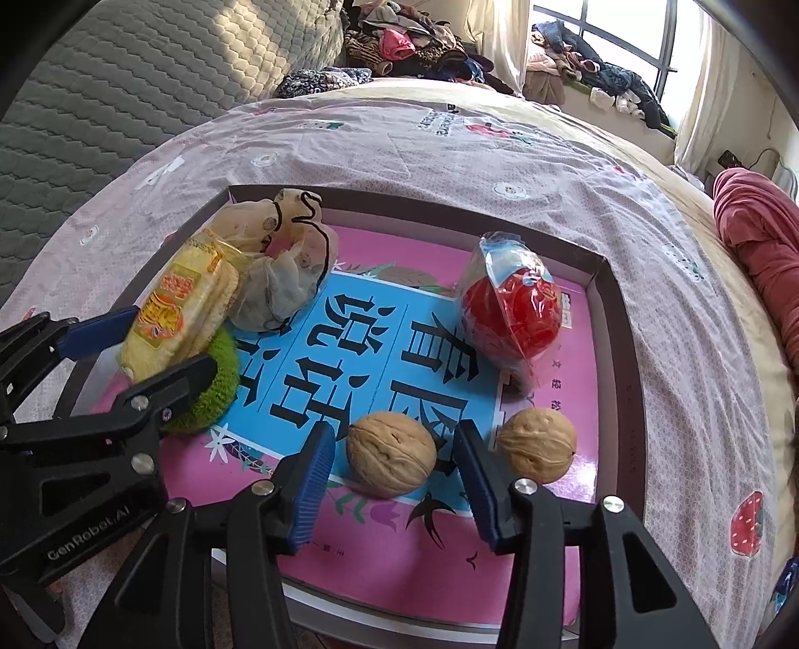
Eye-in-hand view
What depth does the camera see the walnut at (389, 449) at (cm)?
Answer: 10.2
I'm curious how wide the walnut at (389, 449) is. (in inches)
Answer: 1.3
